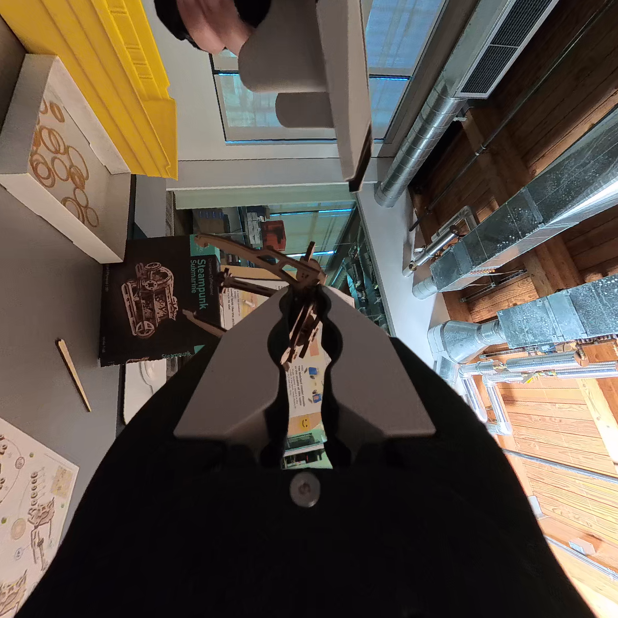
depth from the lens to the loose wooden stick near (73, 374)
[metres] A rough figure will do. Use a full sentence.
The camera is separated from the loose wooden stick near (73, 374) by 0.32 metres.
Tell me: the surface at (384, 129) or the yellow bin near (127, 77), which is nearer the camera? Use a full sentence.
From the camera's viewpoint, the closer of the surface at (384, 129) and the yellow bin near (127, 77) is the yellow bin near (127, 77).
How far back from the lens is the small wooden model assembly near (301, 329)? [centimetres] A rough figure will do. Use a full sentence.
The estimated depth of the small wooden model assembly near (301, 329) from the camera is 14 centimetres.
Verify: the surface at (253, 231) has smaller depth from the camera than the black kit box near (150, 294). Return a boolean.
False
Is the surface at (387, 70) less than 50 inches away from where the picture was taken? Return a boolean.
False
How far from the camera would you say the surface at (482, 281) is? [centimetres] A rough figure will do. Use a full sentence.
The surface at (482, 281) has a depth from the camera of 288 centimetres.
